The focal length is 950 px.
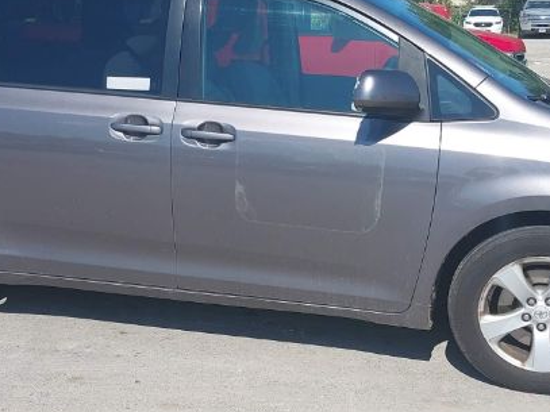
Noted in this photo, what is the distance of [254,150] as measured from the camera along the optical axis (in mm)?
4417

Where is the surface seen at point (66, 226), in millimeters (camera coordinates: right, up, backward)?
(-1064, -104, -4816)

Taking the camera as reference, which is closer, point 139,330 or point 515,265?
point 515,265

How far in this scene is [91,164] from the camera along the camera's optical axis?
4.67 m

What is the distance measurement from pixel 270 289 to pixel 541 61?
2443cm

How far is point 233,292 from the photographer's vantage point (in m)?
4.64

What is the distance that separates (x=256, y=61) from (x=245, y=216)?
76 centimetres

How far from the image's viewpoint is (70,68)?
15.8 feet

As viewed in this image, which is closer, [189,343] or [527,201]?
[527,201]

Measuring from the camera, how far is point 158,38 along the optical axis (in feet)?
15.3

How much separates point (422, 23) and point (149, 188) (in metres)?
1.55

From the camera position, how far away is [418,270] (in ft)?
14.3

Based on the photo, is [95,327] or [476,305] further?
[95,327]

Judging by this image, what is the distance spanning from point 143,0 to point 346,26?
3.37 feet

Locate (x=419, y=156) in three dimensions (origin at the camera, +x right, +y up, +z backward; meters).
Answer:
(0.64, 0.22, -4.26)

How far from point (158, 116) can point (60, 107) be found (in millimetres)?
543

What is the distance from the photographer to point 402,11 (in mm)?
4734

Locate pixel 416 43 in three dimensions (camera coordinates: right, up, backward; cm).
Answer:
(65, 75, -443)

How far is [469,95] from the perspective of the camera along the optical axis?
4328mm

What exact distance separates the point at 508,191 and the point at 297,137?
37.9 inches

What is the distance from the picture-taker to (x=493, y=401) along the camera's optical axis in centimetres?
429
